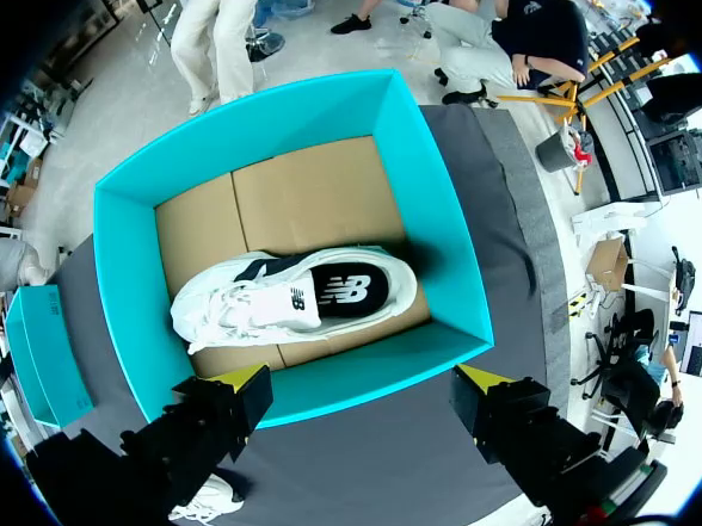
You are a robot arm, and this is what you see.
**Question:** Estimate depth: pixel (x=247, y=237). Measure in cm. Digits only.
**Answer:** 31.2

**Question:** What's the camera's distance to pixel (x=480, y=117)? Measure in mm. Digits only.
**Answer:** 365

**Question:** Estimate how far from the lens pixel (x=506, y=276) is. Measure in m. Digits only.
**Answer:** 0.351

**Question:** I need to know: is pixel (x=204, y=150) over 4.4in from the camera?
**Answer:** Yes.

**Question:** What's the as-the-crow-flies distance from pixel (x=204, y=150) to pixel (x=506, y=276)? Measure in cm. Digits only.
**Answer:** 46.4

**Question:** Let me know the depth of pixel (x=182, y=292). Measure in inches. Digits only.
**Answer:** 10.0

